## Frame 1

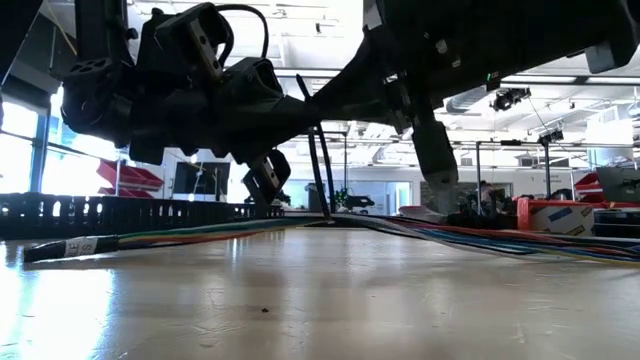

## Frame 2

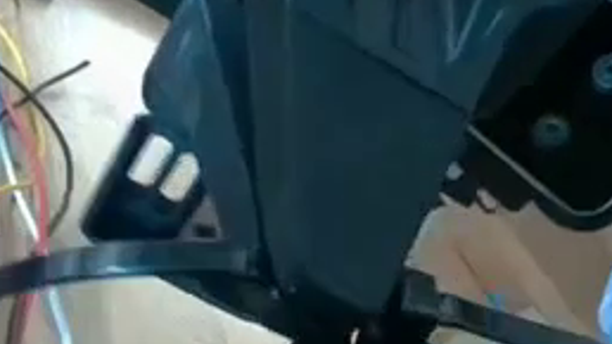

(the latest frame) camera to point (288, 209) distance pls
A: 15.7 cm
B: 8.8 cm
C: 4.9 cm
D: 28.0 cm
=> B
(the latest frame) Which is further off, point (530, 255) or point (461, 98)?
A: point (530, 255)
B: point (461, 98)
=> A
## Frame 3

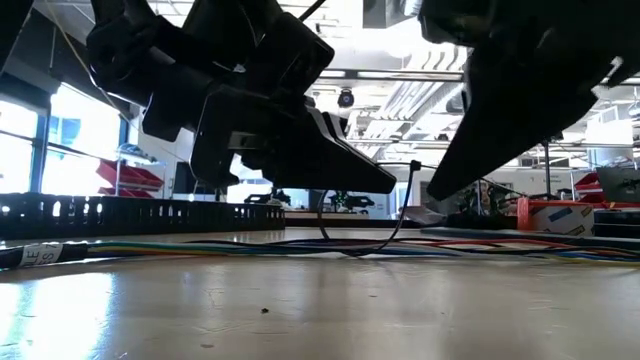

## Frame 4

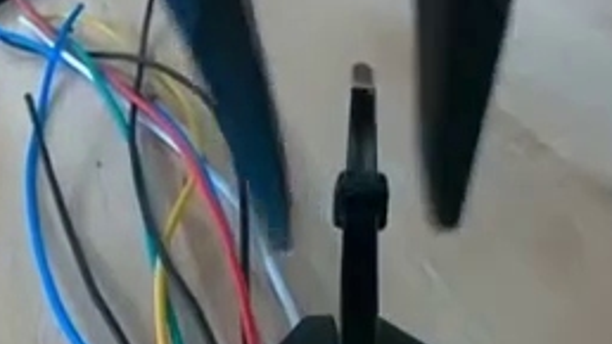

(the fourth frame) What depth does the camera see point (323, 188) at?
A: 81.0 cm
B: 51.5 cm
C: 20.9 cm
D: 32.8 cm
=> C
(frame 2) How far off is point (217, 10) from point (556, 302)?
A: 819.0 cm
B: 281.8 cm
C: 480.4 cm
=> B
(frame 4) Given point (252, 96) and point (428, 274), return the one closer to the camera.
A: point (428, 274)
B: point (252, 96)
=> B
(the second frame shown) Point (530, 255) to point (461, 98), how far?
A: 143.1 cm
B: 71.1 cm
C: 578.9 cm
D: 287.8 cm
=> D
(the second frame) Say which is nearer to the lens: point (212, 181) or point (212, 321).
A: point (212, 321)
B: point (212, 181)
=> B
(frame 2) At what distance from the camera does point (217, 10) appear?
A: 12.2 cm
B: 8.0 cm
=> A
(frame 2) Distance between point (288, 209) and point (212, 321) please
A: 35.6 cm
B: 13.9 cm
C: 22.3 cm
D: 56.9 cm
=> C
